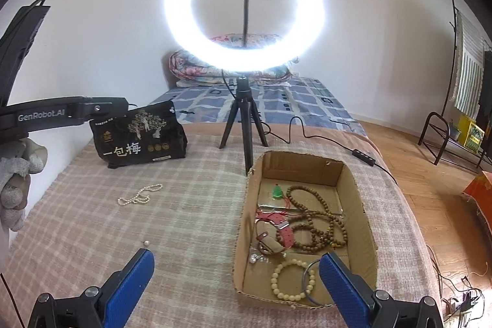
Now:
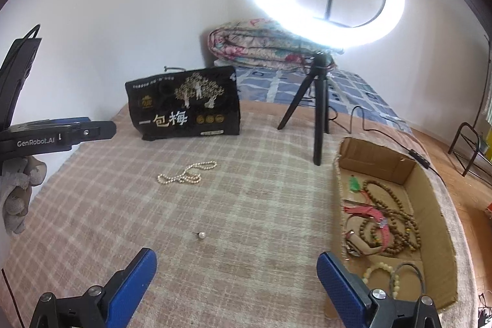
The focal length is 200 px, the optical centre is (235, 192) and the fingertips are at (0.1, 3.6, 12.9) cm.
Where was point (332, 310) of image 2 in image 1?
[247, 299]
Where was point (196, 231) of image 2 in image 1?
[143, 240]
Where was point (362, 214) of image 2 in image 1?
[264, 219]
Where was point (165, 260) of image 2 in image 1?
[122, 262]
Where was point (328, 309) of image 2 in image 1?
[242, 298]
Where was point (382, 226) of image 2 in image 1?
[281, 227]
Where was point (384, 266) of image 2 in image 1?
[298, 262]
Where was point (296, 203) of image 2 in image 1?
[222, 213]
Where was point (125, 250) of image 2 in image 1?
[95, 258]
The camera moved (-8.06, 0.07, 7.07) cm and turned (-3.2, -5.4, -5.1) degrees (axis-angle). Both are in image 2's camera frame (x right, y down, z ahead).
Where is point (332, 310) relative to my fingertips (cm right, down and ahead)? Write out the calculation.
Same point in image 1: (247, 299)
Lens distortion: too large to triangulate
Depth by eye ≈ 15.8 cm
Right of the camera ≈ 9.8 cm
Down from the camera ≈ 12.0 cm
From the fingertips = (right, down, depth) - fingertips = (9.8, 12.0, 15.8) - (0.1, 3.6, 12.9) = (9.7, 8.4, 2.9) cm
Is that point where the fingertips would close? no
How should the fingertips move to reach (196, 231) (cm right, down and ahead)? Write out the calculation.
Same point in image 1: (143, 240)
Lens distortion: too large to triangulate
Depth by eye ≈ 25.0 cm
Right of the camera = (x - centre x) · depth / focal length = (196 - 235) · 25.0 / 200 = -4.9 cm
Down from the camera = (y - centre y) · depth / focal length = (231 - 192) · 25.0 / 200 = 4.9 cm
From the fingertips = (right, down, depth) - fingertips = (-4.9, 4.9, 25.0) - (0.1, 3.6, 12.9) = (-5.0, 1.3, 12.1) cm
Is that point where the fingertips would close? no
